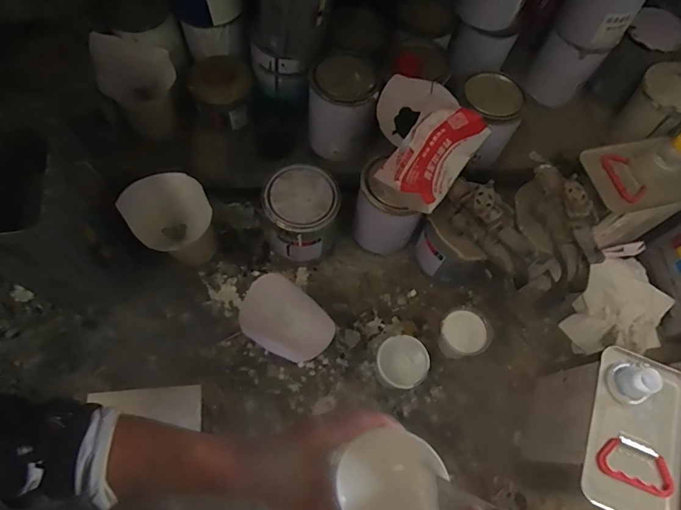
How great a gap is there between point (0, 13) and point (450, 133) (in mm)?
635

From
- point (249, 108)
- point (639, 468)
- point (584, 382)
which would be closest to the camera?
point (639, 468)

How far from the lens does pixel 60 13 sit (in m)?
0.613

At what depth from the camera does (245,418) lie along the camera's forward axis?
0.608 meters

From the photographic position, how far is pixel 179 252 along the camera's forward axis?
688 millimetres

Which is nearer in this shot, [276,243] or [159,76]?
[276,243]

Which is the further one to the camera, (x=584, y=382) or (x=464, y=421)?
(x=464, y=421)

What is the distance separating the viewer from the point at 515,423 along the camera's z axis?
61.8cm

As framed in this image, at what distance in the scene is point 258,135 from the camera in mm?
719

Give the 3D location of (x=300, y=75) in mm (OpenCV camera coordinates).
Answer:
(-61, -274, 664)

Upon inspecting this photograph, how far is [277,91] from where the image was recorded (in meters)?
0.698

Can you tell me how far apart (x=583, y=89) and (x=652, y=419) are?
1.942 ft

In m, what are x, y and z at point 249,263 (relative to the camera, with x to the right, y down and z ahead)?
(-0.145, 0.013, 0.695)

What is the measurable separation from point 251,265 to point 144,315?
17.4 centimetres

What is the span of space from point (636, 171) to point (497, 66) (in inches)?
11.40

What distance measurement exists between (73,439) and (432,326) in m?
0.483

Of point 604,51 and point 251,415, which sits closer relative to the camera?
point 251,415

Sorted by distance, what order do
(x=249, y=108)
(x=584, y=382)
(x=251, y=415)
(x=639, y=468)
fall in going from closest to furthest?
(x=639, y=468) → (x=584, y=382) → (x=251, y=415) → (x=249, y=108)

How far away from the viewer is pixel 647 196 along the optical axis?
613mm

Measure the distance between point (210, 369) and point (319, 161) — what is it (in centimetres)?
36.2

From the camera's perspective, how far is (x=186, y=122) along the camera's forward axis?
69.3 centimetres

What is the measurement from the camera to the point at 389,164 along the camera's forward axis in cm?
54.3

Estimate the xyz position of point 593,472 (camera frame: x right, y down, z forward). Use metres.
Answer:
(0.275, 0.236, 0.472)
